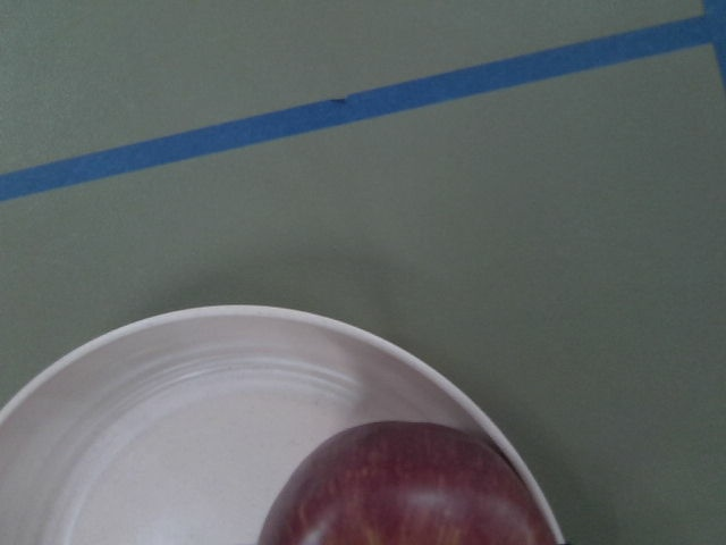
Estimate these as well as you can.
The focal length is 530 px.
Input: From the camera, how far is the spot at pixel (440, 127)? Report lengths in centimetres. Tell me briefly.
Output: Looking through the camera, the spot at pixel (440, 127) is about 19.1 cm away.
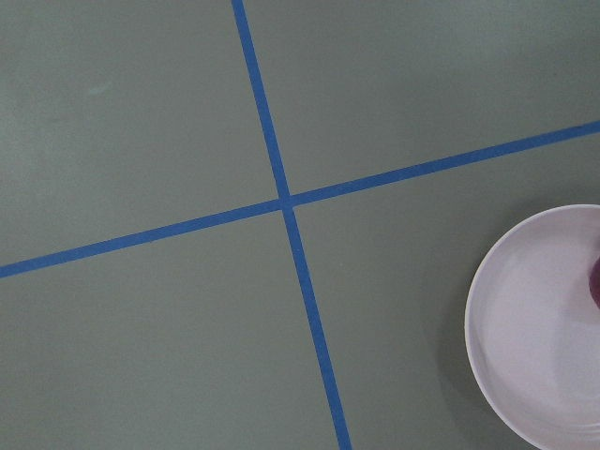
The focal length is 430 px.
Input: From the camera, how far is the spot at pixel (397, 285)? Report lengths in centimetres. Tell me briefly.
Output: Looking through the camera, the spot at pixel (397, 285) is about 37.6 cm away.
